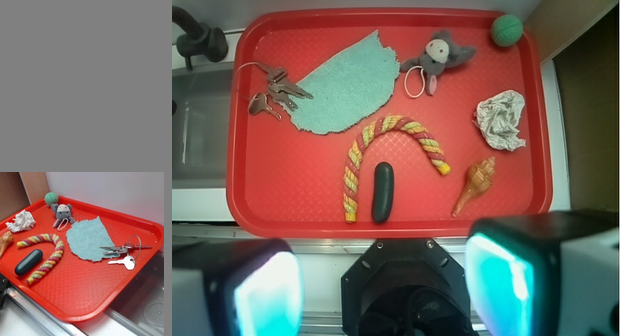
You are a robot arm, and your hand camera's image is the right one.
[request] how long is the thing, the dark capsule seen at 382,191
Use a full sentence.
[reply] Judging from the image, the dark capsule seen at 382,191 is about 7.5cm long.
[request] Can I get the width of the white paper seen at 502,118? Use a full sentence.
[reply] The estimated width of the white paper seen at 502,118 is 5.6cm.
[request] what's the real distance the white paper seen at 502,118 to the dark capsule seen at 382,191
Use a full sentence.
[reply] The segment joining the white paper seen at 502,118 and the dark capsule seen at 382,191 has a length of 18.1cm.
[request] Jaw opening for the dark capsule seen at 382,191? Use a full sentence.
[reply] The real-world width of the dark capsule seen at 382,191 is close to 2.3cm.
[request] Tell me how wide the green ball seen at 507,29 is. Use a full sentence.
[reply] To fit around the green ball seen at 507,29, the fingers should spread 4.4cm.
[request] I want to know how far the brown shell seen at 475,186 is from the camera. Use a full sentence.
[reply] The photo places the brown shell seen at 475,186 at a depth of 28.3cm.
